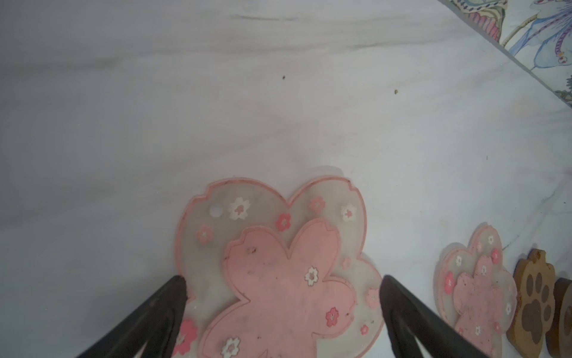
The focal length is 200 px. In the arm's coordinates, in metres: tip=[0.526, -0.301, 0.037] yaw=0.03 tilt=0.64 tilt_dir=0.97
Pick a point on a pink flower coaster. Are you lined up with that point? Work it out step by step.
Pink flower coaster: at (278, 263)
Where the gripper would land if it went straight down: (264, 269)
Error right in the image ≈ 0.009 m
Error up in the image ≈ 0.002 m
Image right, in the arm's axes = (cos(yaw), sin(yaw)) = (cos(0.03), sin(0.03)) = (1.000, 0.030)
Image up, in the arm's axes = (-sin(yaw), cos(yaw)) = (-0.030, 1.000)
Move = error right × image right + error up × image up = 0.009 × (1.000, 0.030) + 0.002 × (-0.030, 1.000) = (0.009, 0.002) m
Goal = tip + move = (0.526, -0.301) + (0.009, 0.002) = (0.535, -0.299) m
Distance to move = √(0.009² + 0.002²) = 0.009 m
Lined up (within 0.02 m)? 0.009 < 0.02, so yes
